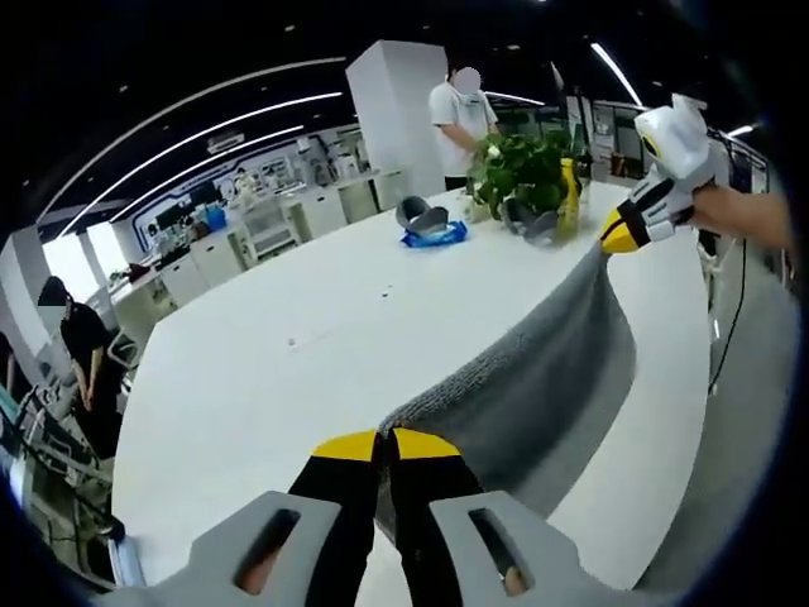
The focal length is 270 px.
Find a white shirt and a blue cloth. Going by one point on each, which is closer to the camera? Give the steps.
White shirt: at (470, 113), depth ≈ 126.3 cm
Blue cloth: at (456, 230), depth ≈ 67.2 cm
Comparison: 67.2 < 126.3
Answer: blue cloth
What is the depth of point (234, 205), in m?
2.533
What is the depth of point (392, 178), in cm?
334.1
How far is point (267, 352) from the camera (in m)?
0.444
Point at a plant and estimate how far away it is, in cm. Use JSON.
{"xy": [515, 165], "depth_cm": 58.7}
